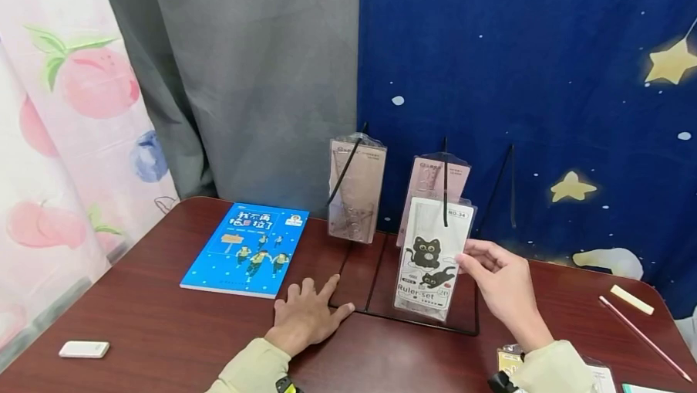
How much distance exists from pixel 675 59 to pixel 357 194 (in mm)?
488

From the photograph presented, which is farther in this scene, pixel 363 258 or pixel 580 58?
pixel 363 258

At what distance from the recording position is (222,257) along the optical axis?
2.191ft

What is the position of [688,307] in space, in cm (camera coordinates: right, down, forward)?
(61.0, 22.2, 58.2)

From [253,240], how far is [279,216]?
78mm

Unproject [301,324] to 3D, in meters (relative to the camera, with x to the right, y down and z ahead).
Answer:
(-0.061, 0.189, 0.498)

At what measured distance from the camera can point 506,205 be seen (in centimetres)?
63.0

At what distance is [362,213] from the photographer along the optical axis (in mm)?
626

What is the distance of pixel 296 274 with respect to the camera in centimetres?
64.6

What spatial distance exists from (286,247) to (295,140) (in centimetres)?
21.6

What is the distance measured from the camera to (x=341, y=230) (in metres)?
0.668

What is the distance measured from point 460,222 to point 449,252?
5.4 centimetres

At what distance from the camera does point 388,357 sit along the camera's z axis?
1.776 feet

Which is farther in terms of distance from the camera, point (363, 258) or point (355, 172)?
point (363, 258)

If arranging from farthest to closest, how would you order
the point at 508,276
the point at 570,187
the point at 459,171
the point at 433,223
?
the point at 570,187
the point at 459,171
the point at 433,223
the point at 508,276

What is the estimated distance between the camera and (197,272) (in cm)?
64.2

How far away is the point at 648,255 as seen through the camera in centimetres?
62.7

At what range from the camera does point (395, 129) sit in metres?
0.588

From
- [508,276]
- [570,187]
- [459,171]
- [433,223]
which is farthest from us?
[570,187]

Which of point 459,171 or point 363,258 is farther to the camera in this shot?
point 363,258

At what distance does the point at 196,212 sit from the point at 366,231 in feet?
1.159

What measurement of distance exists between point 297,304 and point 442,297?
0.213 m

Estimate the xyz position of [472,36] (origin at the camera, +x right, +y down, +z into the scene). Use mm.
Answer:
(163, -234, 462)
